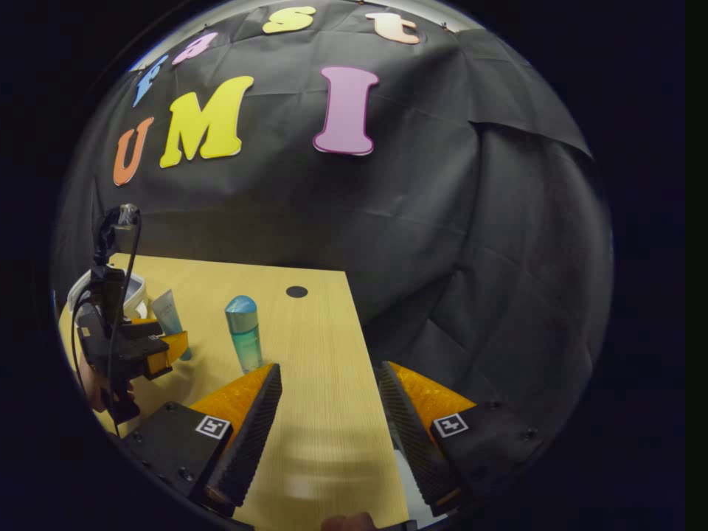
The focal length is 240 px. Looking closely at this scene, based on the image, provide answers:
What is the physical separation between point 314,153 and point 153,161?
571mm

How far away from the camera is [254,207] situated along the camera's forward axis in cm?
62.3

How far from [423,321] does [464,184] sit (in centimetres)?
68.6

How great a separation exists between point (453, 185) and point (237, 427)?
33.23 inches

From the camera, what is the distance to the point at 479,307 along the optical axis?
2.613ft

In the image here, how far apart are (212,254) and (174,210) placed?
0.22 metres

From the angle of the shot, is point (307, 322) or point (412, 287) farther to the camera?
point (412, 287)

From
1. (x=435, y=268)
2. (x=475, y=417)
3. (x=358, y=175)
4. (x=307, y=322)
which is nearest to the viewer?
(x=475, y=417)

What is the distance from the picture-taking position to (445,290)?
3.092ft

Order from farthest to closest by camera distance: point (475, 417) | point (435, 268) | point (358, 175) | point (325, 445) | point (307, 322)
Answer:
point (435, 268), point (358, 175), point (307, 322), point (325, 445), point (475, 417)

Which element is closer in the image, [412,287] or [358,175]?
[358,175]

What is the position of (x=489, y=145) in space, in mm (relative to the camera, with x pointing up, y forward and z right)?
(510, 658, 523)

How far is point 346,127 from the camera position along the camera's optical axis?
551 mm

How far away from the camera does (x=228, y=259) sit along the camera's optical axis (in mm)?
683

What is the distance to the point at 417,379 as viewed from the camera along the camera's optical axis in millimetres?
112

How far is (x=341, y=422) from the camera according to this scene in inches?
10.26

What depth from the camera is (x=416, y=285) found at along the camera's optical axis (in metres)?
0.85

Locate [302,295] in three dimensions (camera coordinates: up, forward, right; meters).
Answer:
(-0.087, 0.584, -0.131)

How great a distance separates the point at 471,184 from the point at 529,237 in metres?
0.32

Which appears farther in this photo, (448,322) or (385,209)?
(448,322)

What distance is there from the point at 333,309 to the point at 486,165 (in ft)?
2.60

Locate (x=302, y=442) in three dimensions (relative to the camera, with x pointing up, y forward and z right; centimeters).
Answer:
(-26.5, 21.6, -6.0)

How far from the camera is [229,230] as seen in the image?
25.20 inches
